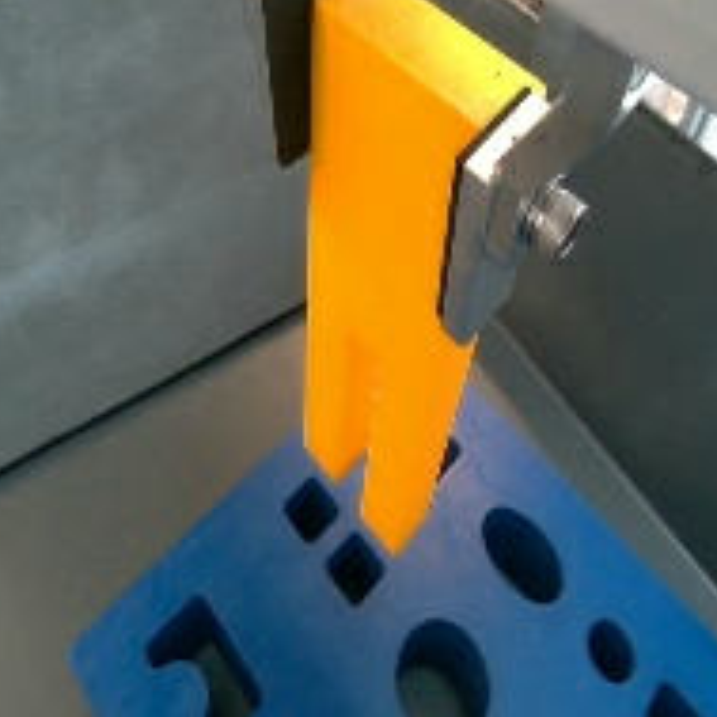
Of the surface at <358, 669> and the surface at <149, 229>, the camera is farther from the surface at <149, 229>.
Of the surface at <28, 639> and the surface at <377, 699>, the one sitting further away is the surface at <28, 639>.
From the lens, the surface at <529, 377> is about 0.426 m away.
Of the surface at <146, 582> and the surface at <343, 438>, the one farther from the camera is the surface at <146, 582>.
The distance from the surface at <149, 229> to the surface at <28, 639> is 0.194 m.
